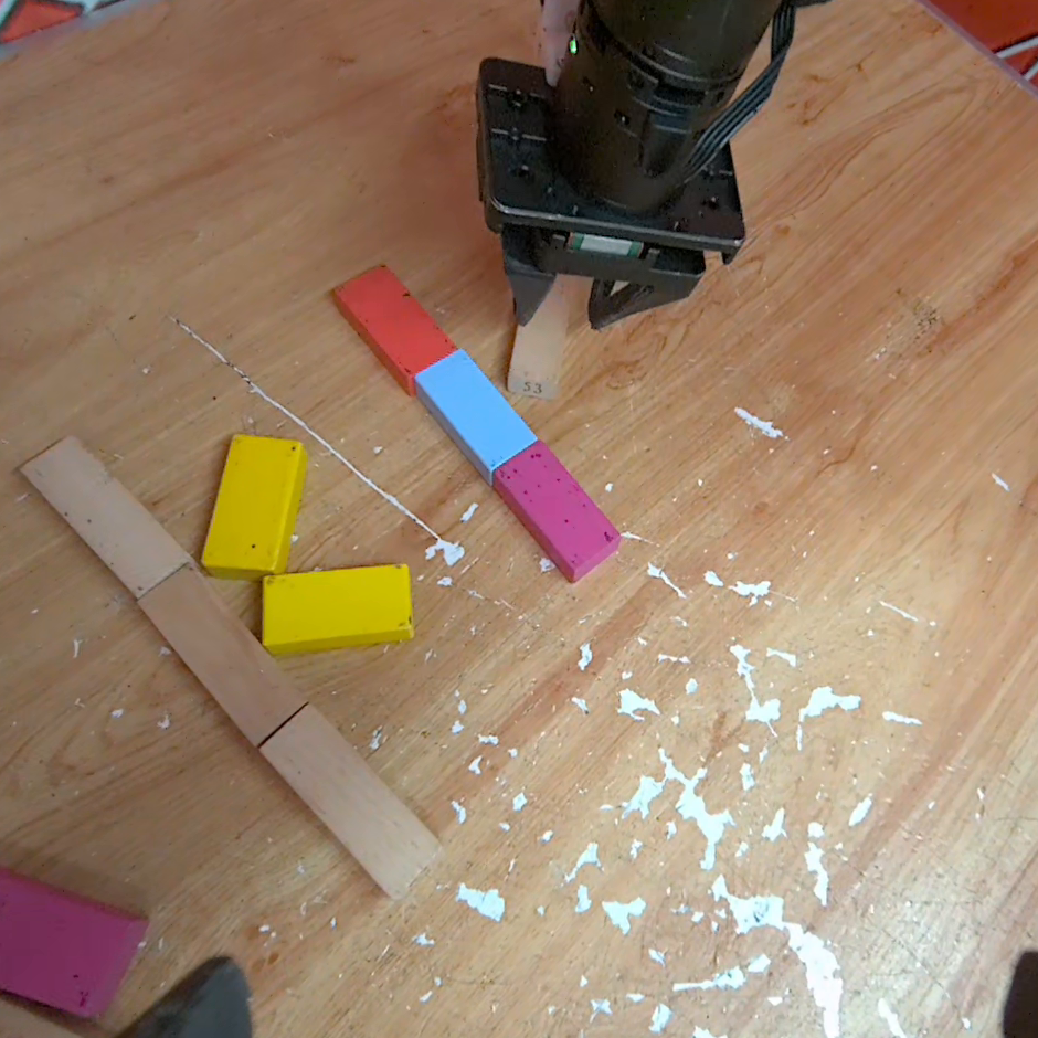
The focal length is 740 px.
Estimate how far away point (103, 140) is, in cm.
38.9
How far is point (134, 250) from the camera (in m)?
0.37
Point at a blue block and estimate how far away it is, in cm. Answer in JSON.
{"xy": [478, 414], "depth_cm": 35.2}
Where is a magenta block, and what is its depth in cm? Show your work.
Pixel: (557, 511)
Endpoints: (511, 458), (599, 564)
Size in pixels = √((599 - 511)² + (564 - 458)²) = 138 px
True size ≈ 6.2 cm
Depth = focal length · true size / size in pixels = 740 · 6.2 / 138 = 33.2 cm
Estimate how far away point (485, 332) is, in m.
0.39
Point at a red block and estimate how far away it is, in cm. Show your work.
Pixel: (394, 326)
Endpoints: (354, 278), (429, 366)
Size in pixels = √((429 - 354)² + (366 - 278)²) = 116 px
True size ≈ 5.9 cm
Depth = focal length · true size / size in pixels = 740 · 5.9 / 116 = 37.6 cm
